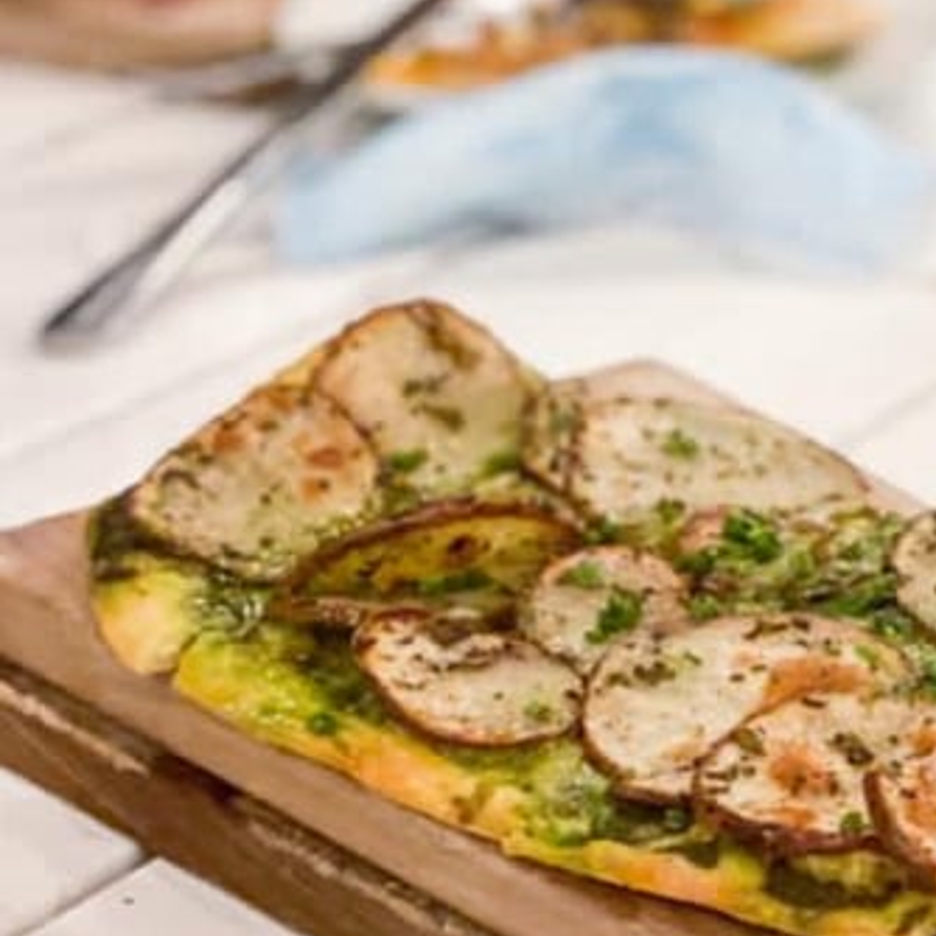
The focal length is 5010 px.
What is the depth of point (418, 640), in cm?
88.0
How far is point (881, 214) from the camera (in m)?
1.204
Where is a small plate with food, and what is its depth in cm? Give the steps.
Position in the image: (567, 7)
Edge pixels: (281, 12), (864, 1)
Size in the image = √((864 - 281)² + (12 - 1)²) = 583 px
Actual size ≈ 15.2 cm
Distance = focal length × actual size / size in the image = 5010 × 15.2 / 583 = 130.6 cm
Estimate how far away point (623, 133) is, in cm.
121.4
